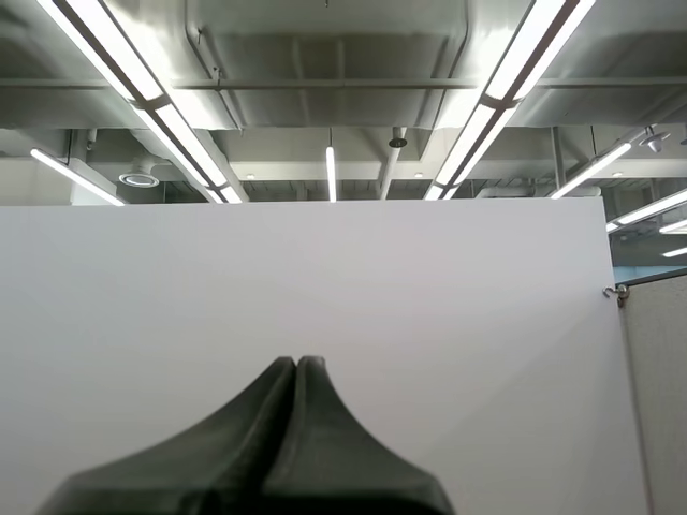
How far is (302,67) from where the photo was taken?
222.0 centimetres

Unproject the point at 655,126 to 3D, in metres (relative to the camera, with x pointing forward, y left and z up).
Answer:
(2.822, -2.118, 0.932)

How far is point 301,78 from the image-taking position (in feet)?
7.632

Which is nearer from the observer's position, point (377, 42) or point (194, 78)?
point (377, 42)

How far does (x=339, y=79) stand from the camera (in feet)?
7.624

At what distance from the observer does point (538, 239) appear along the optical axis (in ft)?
2.109

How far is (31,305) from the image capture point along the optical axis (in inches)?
24.86

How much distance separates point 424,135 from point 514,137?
38.11 inches

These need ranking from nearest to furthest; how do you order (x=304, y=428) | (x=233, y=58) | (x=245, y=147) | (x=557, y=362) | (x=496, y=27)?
(x=304, y=428) < (x=557, y=362) < (x=496, y=27) < (x=233, y=58) < (x=245, y=147)

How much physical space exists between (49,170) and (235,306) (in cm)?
452.3

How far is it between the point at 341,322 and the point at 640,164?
4.184 meters

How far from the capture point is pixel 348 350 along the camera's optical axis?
2.020 ft

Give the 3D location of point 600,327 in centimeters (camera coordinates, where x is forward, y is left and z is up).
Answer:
(62.0, -38.2, -9.9)

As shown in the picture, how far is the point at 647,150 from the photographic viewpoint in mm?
3467

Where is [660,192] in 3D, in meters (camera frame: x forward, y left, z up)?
(4.461, -3.407, 0.752)

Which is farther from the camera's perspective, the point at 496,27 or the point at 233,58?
the point at 233,58

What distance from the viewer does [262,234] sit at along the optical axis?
0.648 meters

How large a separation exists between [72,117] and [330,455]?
130.41 inches

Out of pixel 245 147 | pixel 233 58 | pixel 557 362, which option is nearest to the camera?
pixel 557 362

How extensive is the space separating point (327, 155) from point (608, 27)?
1.801 m

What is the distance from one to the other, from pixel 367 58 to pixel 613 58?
4.053 feet

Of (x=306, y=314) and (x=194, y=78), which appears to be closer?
(x=306, y=314)

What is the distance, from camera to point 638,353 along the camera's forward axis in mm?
589
